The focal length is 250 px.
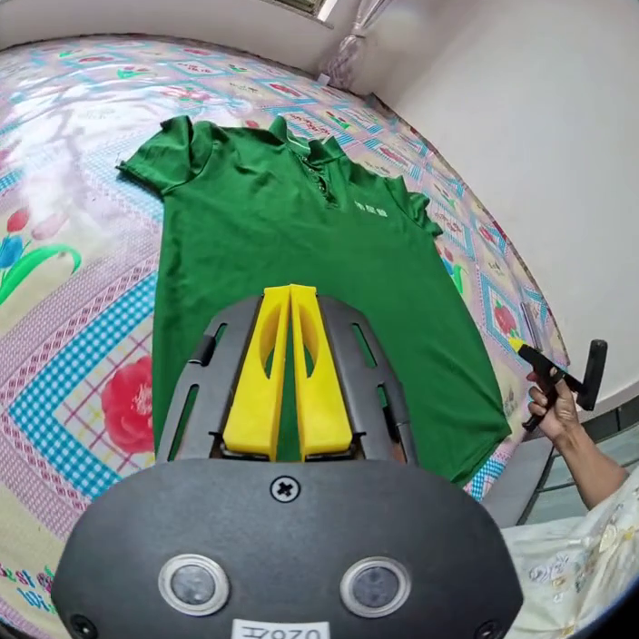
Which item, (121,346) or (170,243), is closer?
(121,346)

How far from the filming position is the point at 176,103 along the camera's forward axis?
0.401m

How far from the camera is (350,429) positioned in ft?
0.228

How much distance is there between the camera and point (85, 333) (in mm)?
174

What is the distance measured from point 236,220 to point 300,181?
19.5cm

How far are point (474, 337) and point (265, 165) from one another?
548 millimetres

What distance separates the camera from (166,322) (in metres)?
0.218

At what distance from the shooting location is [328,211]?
1.443 ft

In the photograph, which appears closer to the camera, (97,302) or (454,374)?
(97,302)

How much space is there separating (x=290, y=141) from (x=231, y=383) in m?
0.625

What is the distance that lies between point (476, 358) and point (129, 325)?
567 mm

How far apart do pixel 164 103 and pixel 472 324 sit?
2.853 feet

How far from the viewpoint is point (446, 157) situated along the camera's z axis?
1.228 meters

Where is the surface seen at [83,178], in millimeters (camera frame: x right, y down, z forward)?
(-336, -194, 226)

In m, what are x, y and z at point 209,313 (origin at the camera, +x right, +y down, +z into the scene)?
(-0.112, -0.005, 0.245)

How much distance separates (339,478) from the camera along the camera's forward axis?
0.052 m

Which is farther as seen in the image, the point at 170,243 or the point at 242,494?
the point at 170,243

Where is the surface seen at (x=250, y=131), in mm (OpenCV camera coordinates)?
(-141, -402, 439)

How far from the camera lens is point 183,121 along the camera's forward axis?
325 mm

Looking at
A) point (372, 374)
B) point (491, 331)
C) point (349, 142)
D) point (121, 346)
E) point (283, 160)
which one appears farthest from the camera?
point (349, 142)

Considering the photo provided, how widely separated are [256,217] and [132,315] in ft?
0.727

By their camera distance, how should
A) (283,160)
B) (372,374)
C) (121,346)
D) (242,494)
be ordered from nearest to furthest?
1. (242,494)
2. (372,374)
3. (121,346)
4. (283,160)

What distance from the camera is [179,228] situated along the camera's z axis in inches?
10.71
